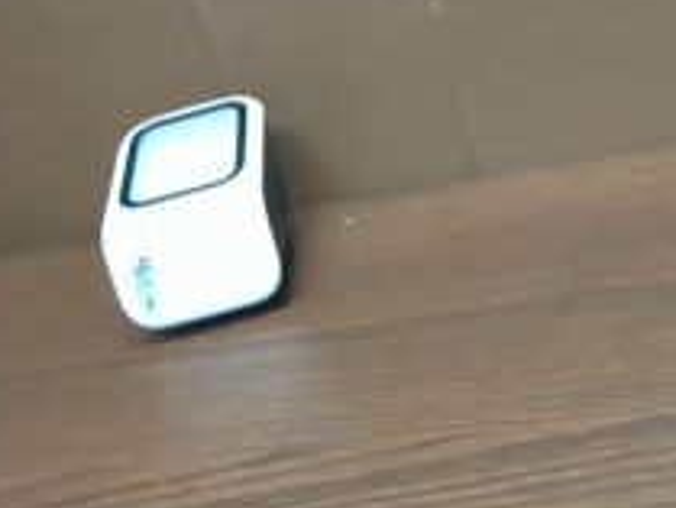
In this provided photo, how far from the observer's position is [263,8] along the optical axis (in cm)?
63.8

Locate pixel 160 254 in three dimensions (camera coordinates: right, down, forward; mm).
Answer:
(-90, 0, 559)

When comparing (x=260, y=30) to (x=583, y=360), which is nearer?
(x=583, y=360)

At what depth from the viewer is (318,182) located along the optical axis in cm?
68.9

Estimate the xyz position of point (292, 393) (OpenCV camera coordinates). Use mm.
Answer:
(-19, 64, 495)

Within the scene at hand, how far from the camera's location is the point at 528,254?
538 mm

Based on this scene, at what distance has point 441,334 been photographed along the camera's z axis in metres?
0.498

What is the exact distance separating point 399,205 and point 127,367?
0.187 meters

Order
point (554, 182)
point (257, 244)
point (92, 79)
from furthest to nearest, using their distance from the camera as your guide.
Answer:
point (92, 79) > point (554, 182) > point (257, 244)

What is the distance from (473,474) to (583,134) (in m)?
0.279

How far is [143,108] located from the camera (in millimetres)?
701

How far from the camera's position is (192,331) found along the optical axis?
0.582m

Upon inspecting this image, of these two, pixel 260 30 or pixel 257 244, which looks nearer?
pixel 257 244

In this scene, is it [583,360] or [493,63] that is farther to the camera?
[493,63]

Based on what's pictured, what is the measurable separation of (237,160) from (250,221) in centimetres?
4.7

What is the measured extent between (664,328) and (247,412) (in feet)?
0.633

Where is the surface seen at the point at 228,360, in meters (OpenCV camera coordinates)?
(-0.054, 0.054, 0.544)

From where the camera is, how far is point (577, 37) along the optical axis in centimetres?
58.4

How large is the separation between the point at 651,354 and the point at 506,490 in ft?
0.301

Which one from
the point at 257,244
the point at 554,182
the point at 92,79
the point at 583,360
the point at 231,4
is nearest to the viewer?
the point at 583,360

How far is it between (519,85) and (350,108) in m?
0.107

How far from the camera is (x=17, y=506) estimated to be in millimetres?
486

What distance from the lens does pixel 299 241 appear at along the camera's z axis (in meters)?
0.643
